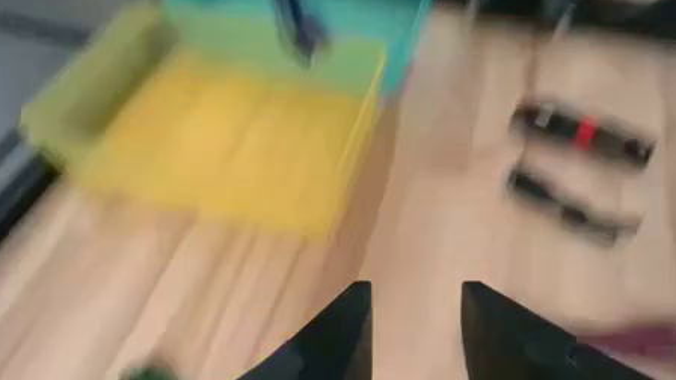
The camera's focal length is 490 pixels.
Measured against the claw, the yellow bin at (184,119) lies left.
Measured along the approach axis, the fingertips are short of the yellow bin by 37 centimetres.
